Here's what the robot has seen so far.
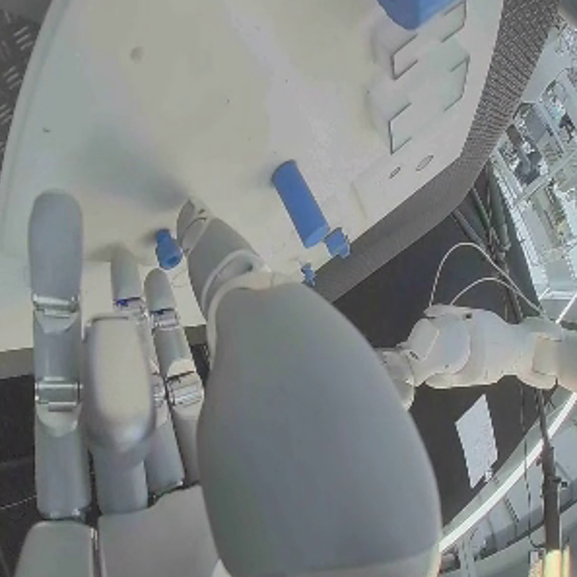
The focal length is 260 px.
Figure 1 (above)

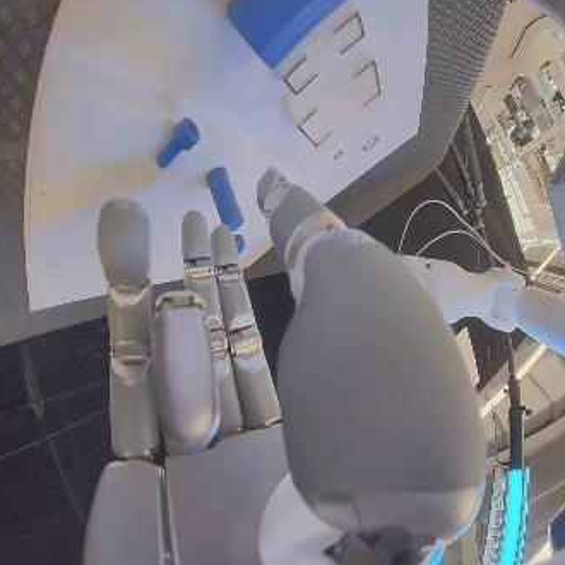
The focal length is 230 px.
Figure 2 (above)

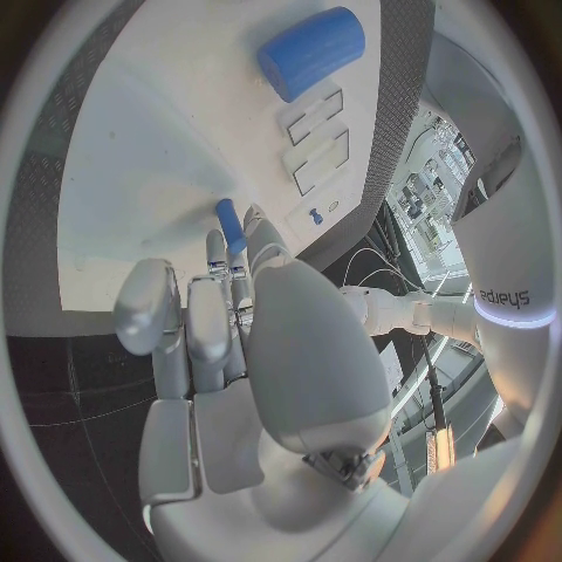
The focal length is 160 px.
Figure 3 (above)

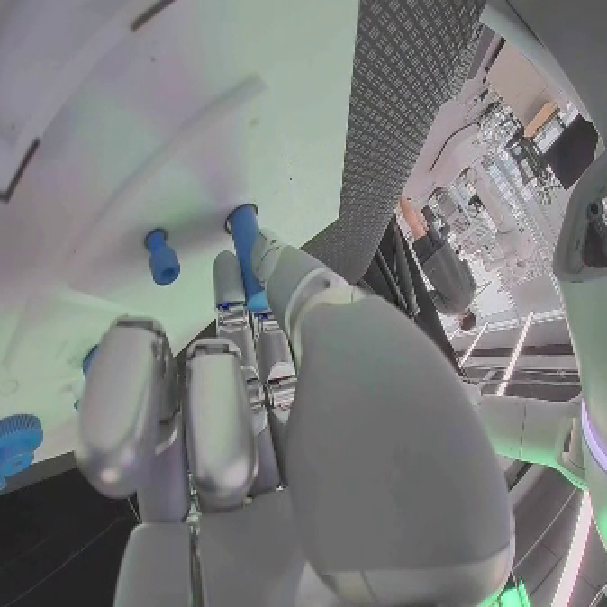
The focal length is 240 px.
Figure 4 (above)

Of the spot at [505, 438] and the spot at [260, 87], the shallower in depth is the spot at [260, 87].
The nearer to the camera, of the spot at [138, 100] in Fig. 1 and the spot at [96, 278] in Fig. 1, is the spot at [138, 100] in Fig. 1.
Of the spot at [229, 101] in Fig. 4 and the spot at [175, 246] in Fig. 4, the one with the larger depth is the spot at [175, 246] in Fig. 4.
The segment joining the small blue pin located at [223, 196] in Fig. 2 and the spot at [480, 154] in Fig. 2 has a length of 157 centimetres.
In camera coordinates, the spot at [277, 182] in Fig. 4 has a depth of 15 centimetres.
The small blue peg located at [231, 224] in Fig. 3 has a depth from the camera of 13 centimetres.
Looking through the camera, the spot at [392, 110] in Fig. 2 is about 22 centimetres away.
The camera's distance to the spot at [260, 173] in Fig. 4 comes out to 13 centimetres.
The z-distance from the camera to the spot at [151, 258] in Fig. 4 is 10 centimetres.
